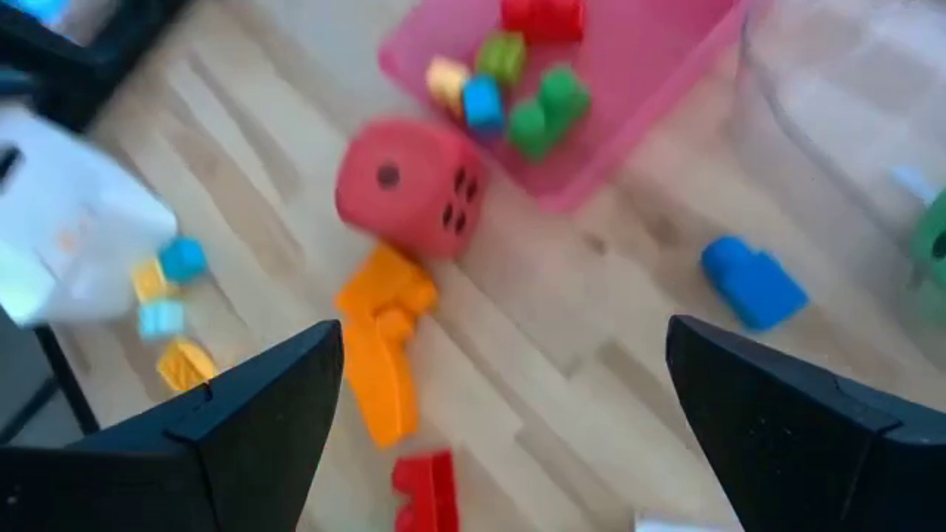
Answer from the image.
Along the approach direction, how far must the gripper still advance to reach the red die at (411,182)? Reply in plain English.

About 0.22 meters.

To center the green brick at (543,117) on the gripper's axis, what sideways and vertical motion is required? Reply in plain English.

Translate 0.04 meters right and 0.03 meters up.

How far away is the blue brick at (760,293) from the hand's fingertips? Reply in plain English.

0.23 meters in a straight line.

if the hand moves 0.2 meters straight ahead, does it still fall short of the green brick at (543,117)
Write 1 for yes and 0 for no.

1

Could you work out how far sideways the hand has to go to line up with the red die at (411,182)? Reply in plain English.

Around 0.05 meters left.

